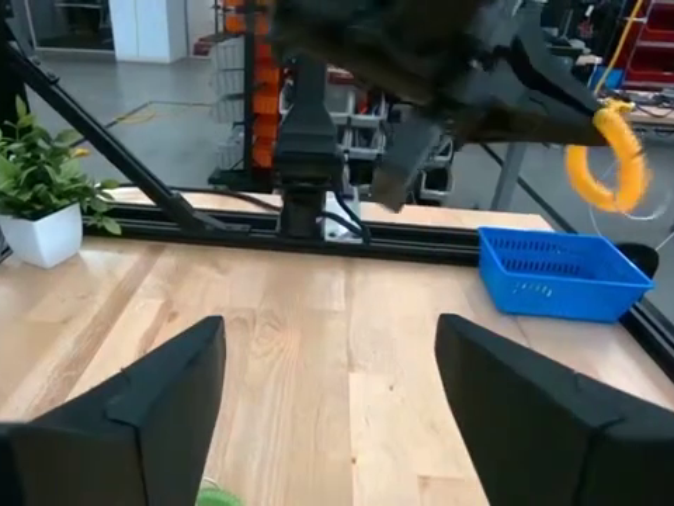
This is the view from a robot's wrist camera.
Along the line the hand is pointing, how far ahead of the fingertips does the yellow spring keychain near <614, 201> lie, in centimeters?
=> I'd say 15.1 cm.
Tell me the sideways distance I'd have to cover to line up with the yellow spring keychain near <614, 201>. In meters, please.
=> Best guess: 0.174 m to the right.
